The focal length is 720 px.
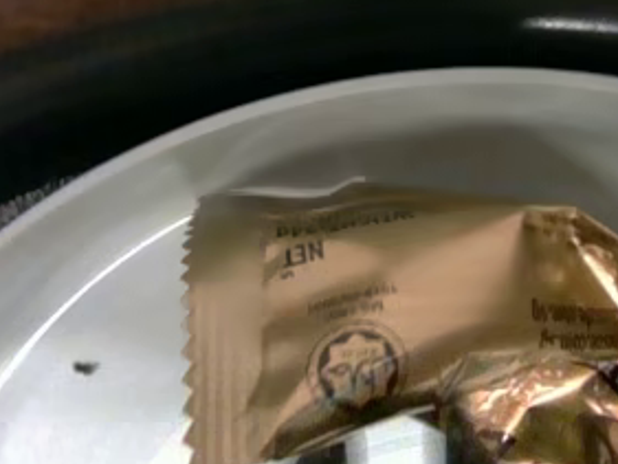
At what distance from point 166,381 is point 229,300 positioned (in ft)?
0.116

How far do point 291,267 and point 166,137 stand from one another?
0.071 feet

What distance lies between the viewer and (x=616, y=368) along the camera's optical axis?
8.4 centimetres

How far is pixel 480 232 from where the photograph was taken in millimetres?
86

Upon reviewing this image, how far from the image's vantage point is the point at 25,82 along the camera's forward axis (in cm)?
9.0

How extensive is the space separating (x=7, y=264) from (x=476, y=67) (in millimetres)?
66

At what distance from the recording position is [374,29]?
8.3 centimetres

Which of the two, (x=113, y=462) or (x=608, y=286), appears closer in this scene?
(x=608, y=286)

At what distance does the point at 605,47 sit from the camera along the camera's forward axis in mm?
83

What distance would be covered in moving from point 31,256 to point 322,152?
0.136ft

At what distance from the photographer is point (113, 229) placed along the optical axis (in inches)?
4.04

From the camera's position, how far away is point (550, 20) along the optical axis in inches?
3.19

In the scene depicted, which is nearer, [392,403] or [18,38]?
[392,403]

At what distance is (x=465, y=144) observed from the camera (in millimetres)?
96

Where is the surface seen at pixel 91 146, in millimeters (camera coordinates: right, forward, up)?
(-28, 96, 11)

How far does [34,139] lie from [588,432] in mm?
78

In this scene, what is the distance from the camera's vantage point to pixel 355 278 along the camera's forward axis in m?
0.086

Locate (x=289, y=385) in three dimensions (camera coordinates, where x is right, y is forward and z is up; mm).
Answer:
(-2, 84, -17)

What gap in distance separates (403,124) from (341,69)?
12 mm

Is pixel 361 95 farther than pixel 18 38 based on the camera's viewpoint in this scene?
No

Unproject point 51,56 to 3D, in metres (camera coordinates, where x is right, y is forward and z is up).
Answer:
(-0.031, 0.089, 0.021)
